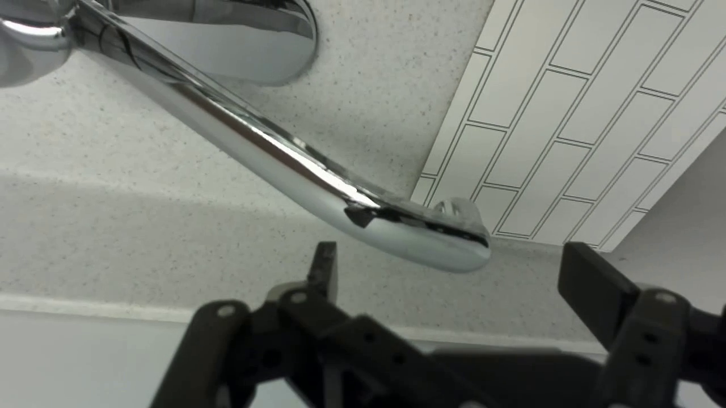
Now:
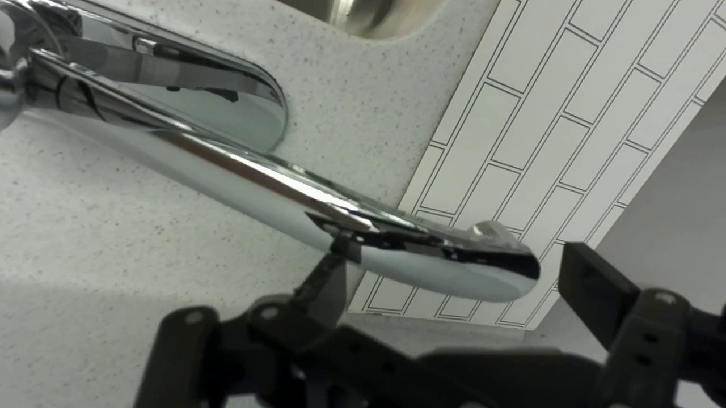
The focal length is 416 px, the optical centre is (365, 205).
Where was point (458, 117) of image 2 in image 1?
[507, 18]
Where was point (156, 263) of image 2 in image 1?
[223, 177]
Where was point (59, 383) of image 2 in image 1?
[150, 269]
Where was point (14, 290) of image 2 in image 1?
[118, 198]
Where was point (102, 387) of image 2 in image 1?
[181, 275]
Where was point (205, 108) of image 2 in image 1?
[240, 30]
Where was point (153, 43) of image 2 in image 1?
out of view
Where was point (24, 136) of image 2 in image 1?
[99, 68]
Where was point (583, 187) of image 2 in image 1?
[674, 92]
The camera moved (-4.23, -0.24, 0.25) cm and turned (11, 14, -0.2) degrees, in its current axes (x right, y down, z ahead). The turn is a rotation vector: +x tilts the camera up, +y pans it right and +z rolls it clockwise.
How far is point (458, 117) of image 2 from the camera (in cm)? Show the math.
In image 1: (507, 18)
Lens distortion: small
Corrected for the turn = (507, 18) rotated by (-11, -14, 0.2) degrees = (395, 114)
Shift in x = 395 - 458 = -63 px
Pixels from centre = 395 - 365 = 30 px
Depth = (focal length * move right - pixels from centre * move ahead) / shift = (416 * (-4.23) - 30 * 0.25) / (-63) = (-1759.68 - 7.5) / (-63) = -1767.18 / (-63) = 28.1 cm
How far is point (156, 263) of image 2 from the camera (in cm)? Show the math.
In image 1: (223, 177)
Lens distortion: small
Corrected for the turn = (223, 177) rotated by (-11, -14, 0.2) degrees = (95, 258)
Shift in x = 95 - 156 = -61 px
Pixels from centre = 95 - 365 = -270 px
Depth = (focal length * move right - pixels from centre * move ahead) / shift = (416 * (-4.23) - (-270) * 0.25) / (-61) = (-1759.68 - (-67.5)) / (-61) = -1692.18 / (-61) = 27.7 cm
